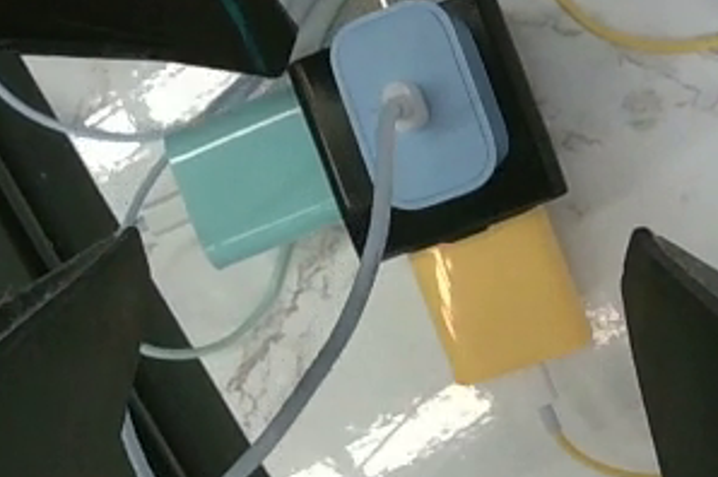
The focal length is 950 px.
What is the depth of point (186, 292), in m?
0.318
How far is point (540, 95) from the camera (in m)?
0.299
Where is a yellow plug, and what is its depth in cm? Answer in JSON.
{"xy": [502, 297], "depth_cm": 26.3}
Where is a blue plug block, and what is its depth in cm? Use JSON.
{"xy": [410, 42], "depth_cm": 19.8}
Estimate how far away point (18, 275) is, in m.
0.325
